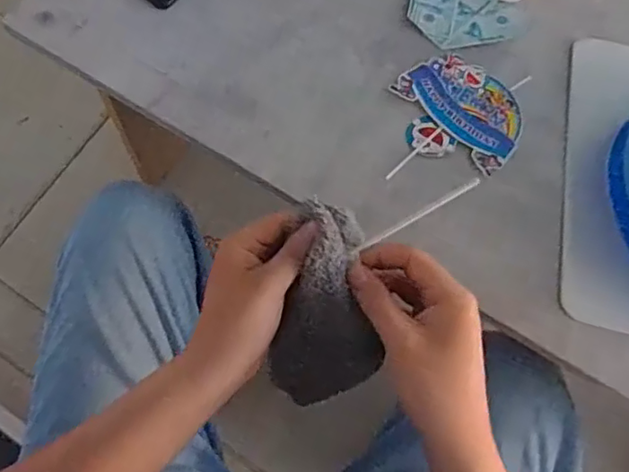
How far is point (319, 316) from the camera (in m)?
0.316
